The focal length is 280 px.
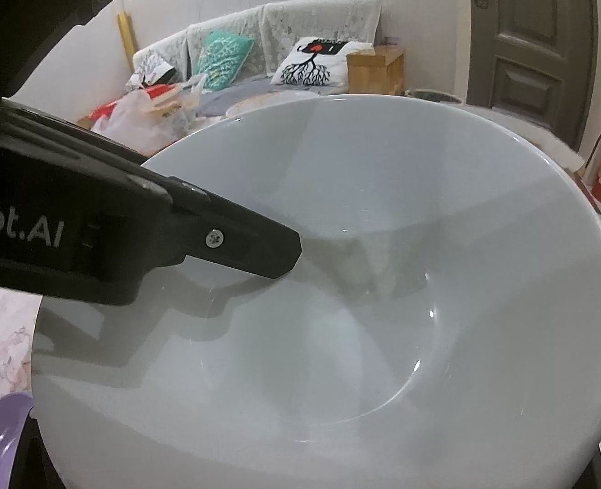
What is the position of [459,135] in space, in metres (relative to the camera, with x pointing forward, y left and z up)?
(0.075, -0.050, 0.036)

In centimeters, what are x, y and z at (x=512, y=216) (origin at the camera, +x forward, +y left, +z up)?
(6.9, -6.6, 1.0)

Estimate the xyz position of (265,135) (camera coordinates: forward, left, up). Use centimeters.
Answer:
(9.5, 1.3, 3.9)

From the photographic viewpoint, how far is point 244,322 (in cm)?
10.4

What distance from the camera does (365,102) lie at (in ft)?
0.281

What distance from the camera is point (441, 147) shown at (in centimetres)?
8.2

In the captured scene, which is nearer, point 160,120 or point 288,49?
point 160,120

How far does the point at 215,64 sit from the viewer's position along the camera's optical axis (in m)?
1.294

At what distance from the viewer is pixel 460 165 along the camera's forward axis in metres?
0.080

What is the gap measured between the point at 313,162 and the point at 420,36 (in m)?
1.530

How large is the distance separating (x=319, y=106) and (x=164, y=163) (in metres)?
0.056

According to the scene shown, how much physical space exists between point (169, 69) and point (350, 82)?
4.676 ft

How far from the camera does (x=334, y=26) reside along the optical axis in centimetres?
107.4

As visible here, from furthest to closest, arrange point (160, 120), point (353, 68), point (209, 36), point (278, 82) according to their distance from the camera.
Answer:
point (209, 36)
point (278, 82)
point (353, 68)
point (160, 120)

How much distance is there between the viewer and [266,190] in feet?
0.338

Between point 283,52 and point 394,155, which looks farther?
point 283,52

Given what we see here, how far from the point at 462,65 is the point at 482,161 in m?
1.560

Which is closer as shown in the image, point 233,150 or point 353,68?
point 233,150

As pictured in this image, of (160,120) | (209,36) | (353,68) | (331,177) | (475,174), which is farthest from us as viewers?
(209,36)

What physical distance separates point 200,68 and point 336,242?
5.735 feet

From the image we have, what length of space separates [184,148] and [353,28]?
1.434 m

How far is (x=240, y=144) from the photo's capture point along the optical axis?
0.095 m

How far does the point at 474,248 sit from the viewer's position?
0.273 ft
